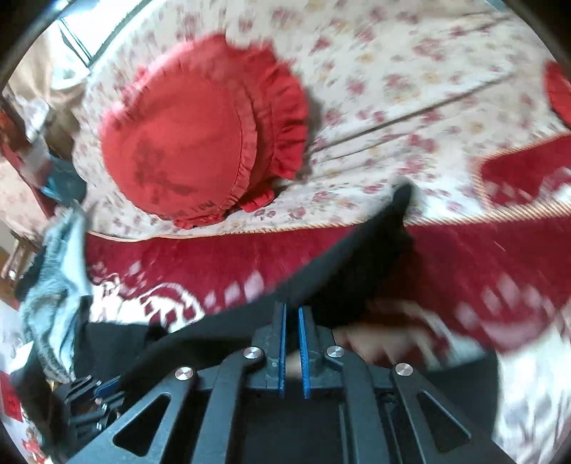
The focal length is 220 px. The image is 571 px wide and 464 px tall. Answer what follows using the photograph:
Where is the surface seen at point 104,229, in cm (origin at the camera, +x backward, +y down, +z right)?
(-50.0, -7.4, -56.2)

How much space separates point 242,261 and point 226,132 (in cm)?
16.6

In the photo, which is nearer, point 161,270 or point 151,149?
point 151,149

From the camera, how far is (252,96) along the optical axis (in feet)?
0.711

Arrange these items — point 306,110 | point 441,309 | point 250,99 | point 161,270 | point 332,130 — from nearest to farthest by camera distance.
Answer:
1. point 441,309
2. point 250,99
3. point 306,110
4. point 332,130
5. point 161,270

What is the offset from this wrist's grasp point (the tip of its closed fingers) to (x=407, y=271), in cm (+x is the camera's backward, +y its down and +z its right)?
(-5.2, -2.0, 11.0)

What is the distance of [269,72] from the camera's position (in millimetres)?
206

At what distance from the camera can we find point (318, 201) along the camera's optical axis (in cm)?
32.8

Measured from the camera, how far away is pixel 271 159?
0.295 meters

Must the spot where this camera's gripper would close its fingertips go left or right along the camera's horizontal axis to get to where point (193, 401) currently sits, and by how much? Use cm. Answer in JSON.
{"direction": "left", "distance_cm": 3.3}

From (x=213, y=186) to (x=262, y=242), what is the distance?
0.412ft

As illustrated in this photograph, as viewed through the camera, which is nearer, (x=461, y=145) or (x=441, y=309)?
(x=441, y=309)

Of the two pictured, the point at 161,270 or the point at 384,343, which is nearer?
the point at 384,343

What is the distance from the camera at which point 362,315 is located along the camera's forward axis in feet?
0.581

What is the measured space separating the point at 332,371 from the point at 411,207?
25.7 cm

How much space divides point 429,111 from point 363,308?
0.292 metres

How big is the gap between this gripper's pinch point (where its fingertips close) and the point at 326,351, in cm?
4.9

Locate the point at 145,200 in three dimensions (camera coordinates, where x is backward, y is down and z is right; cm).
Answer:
(-34.8, -10.1, -27.0)

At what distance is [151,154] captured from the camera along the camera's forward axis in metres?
0.266

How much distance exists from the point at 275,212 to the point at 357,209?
0.125 m

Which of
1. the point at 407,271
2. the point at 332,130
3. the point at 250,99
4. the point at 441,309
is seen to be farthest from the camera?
the point at 332,130

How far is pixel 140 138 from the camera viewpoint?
24.7cm

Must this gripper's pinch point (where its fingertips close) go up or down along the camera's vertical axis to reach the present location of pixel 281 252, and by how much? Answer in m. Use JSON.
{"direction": "up", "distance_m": 0.037}

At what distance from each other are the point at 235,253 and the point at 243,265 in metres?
0.025

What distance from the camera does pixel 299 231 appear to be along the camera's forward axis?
0.259 metres

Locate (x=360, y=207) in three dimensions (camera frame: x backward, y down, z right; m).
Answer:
(-0.286, -0.062, 0.100)

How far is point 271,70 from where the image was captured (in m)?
0.205
